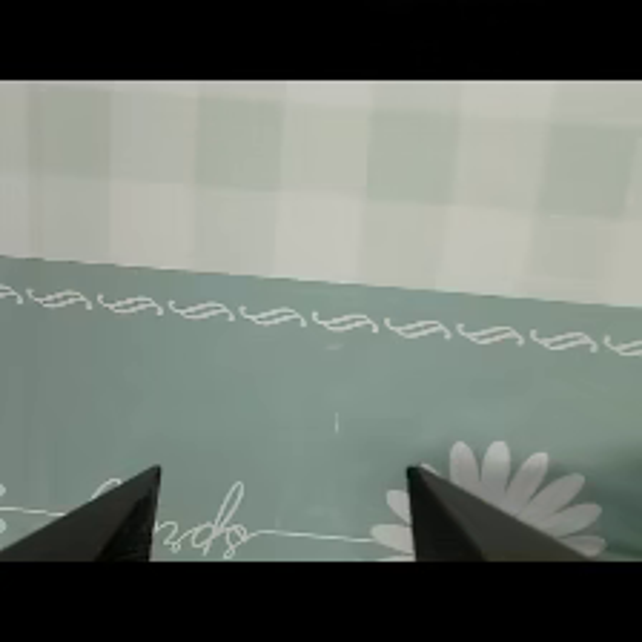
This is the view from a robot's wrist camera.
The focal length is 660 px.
Please compute the straight-line distance between the spot at pixel (600, 190) and the spot at pixel (179, 322). (Unit: cm) A rough figure will do.
Answer:
21 centimeters
Guess how far the spot at pixel (331, 293) is from the lens. (Unit: cm) A rough figure will do.
Answer:
33 centimeters
Give me the direct distance from the spot at pixel (270, 319) to the spot at pixel (331, 293). (Unit: cm) A rough figure will do.
Answer:
3 centimeters
Estimate how far from the lens the spot at pixel (600, 190) is. (Unit: cm) A rough figure will do.
Answer:
31 centimeters
does the spot at pixel (87, 485) sit further than 70 centimeters away from the lens
Answer:
No
